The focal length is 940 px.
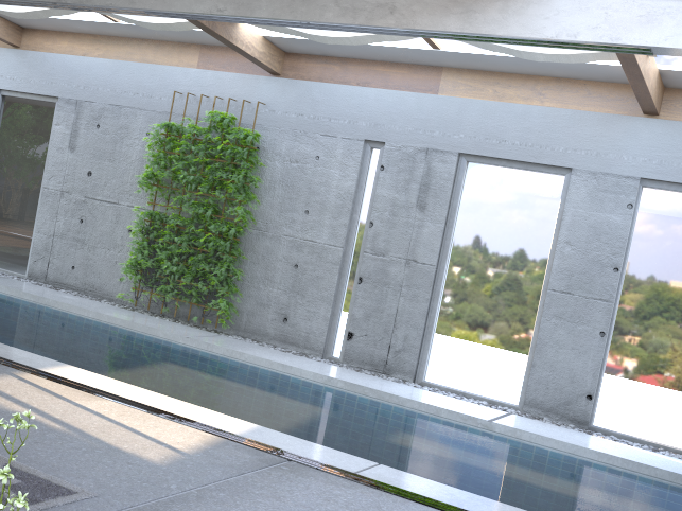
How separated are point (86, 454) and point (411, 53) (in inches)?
243

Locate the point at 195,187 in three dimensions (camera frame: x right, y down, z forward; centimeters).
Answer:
(-172, -81, 1107)

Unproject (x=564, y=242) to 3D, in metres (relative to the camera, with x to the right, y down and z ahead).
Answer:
(2.20, -0.13, 9.47)

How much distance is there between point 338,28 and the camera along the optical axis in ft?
19.6

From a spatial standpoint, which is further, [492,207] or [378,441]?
[492,207]

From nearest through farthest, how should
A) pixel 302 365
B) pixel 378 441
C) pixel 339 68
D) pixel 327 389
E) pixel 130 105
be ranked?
pixel 378 441, pixel 327 389, pixel 302 365, pixel 339 68, pixel 130 105

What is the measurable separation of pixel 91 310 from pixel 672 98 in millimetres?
6572

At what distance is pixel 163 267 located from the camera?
11.1m

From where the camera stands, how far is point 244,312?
36.0 feet

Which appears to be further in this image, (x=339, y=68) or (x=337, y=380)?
(x=339, y=68)

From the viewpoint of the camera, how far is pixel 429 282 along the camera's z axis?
1003 centimetres

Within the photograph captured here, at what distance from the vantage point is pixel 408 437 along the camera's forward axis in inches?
300

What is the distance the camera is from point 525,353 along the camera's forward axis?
9640 millimetres

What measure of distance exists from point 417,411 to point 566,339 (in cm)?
173

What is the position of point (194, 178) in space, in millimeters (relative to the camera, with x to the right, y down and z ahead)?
(-1717, -902, 10947)

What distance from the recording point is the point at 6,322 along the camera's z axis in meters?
9.16

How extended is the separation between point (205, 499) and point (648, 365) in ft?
18.7

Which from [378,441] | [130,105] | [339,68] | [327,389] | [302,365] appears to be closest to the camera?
[378,441]

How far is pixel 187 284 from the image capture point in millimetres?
11319

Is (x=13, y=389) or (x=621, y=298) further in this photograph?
(x=621, y=298)

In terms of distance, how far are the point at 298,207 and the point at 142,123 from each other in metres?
2.50

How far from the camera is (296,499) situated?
5.08m

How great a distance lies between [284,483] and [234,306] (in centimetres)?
564
